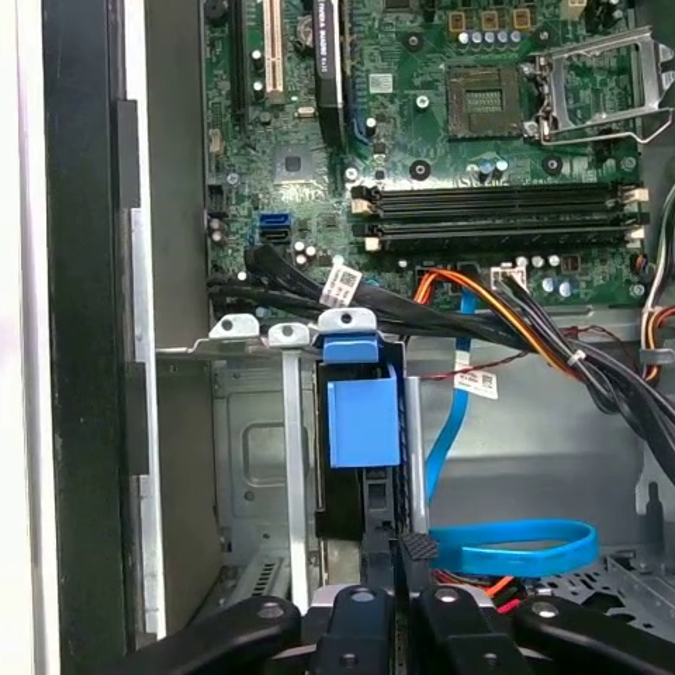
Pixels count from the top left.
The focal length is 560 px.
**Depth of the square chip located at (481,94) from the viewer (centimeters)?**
31.5 cm.

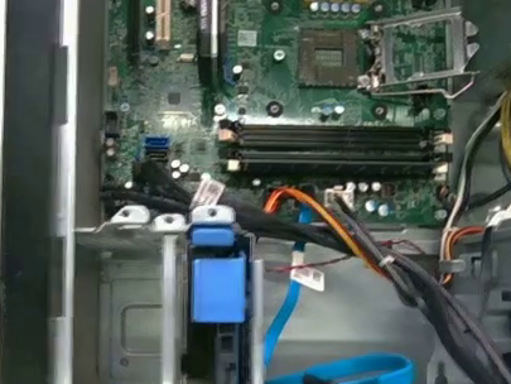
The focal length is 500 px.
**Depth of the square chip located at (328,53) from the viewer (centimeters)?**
35.6 cm.

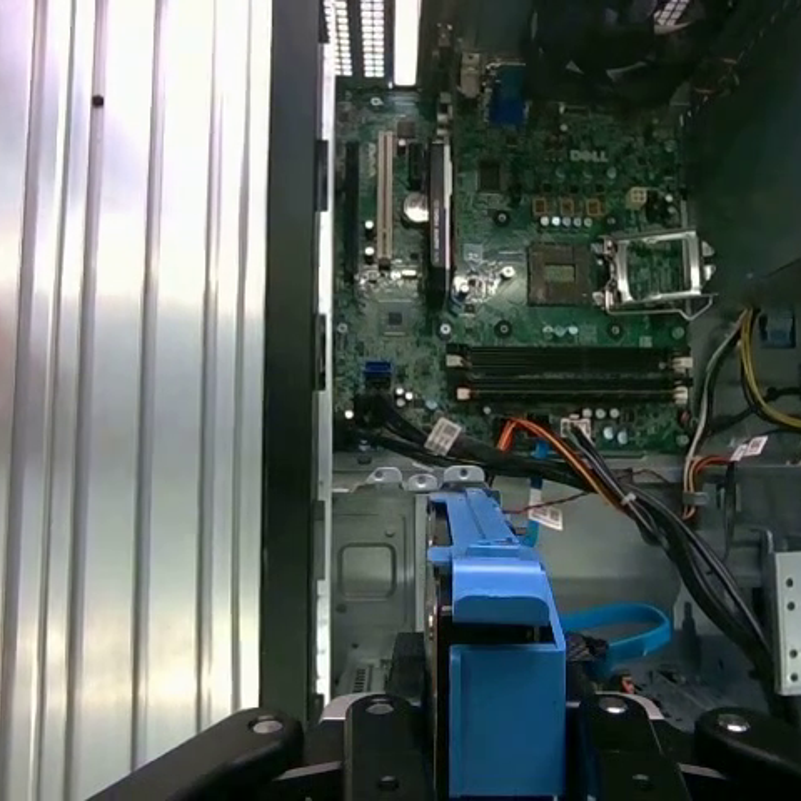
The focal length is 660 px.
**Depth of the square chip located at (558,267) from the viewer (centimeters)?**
44.2 cm.

